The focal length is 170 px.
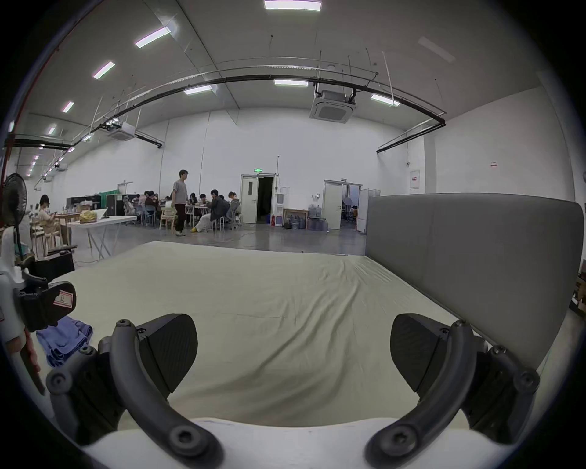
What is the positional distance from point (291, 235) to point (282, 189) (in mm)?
2600

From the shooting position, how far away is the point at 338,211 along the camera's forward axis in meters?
7.45

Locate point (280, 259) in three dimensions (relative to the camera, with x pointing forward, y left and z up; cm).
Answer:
(118.3, 8.8, -17.0)

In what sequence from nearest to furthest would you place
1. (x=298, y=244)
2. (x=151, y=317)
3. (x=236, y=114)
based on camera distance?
(x=151, y=317)
(x=298, y=244)
(x=236, y=114)

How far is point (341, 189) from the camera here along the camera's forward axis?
730.0 centimetres

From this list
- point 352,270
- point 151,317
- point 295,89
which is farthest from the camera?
point 295,89

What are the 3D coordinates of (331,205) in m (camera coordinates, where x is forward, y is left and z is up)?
(7.396, -1.675, 1.262)

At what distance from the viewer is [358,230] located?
744.2cm

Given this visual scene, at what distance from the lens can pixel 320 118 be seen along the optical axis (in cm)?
384.9

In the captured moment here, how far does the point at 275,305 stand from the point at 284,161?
7218 millimetres

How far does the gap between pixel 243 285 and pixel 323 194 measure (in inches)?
276.07

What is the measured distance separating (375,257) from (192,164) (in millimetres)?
8303

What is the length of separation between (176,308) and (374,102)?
8070 millimetres

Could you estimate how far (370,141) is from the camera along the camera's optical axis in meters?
6.90

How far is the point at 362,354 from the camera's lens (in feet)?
1.22

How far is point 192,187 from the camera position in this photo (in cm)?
690.7

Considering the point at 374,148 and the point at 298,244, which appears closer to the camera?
the point at 298,244

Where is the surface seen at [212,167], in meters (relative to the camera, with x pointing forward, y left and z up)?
(6.827, 3.578, 2.978)

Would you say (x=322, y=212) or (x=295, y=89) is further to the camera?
(x=322, y=212)

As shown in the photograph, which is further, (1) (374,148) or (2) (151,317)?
(1) (374,148)

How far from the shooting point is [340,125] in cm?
672.2

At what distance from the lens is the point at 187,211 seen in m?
5.00

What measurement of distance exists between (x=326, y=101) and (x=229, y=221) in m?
4.48
